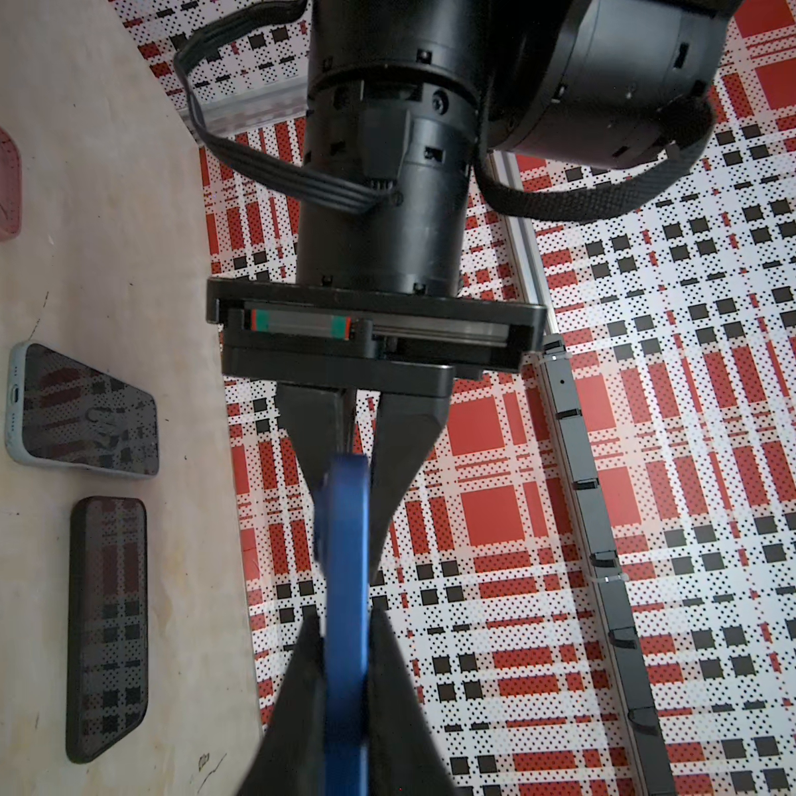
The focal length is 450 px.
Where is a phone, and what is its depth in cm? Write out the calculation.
Pixel: (77, 418)
Edge pixels: (77, 466), (90, 367)
Apparent size = sqrt((90 - 77)^2 + (466 - 367)^2) = 100 px
Physical size ≈ 6.9 cm
Distance = focal length * physical size / apparent size = 450 * 6.9 / 100 = 31.1 cm
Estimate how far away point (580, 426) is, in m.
0.56
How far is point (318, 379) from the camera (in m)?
0.13
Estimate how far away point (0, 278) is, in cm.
27.9
